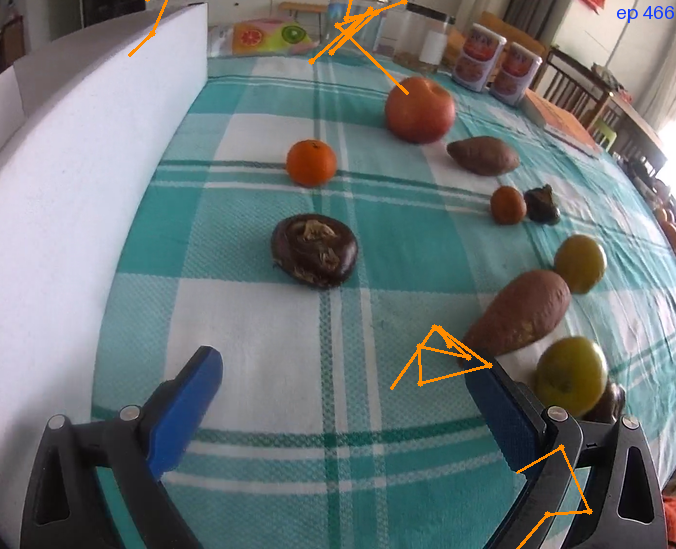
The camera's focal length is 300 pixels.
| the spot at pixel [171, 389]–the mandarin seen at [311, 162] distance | 157 mm. |
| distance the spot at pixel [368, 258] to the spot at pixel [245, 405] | 106 mm. |
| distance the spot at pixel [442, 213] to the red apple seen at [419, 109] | 99 mm. |
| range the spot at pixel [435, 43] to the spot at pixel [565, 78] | 2059 mm. |
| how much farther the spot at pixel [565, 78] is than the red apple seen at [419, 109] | 1112 mm. |
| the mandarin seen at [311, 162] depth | 186 mm. |
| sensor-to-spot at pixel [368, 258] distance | 177 mm. |
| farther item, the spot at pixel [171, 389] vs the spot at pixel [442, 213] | The spot at pixel [442, 213]. |
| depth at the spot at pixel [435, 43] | 354 mm. |
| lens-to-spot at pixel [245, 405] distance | 122 mm. |
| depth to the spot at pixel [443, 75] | 424 mm. |
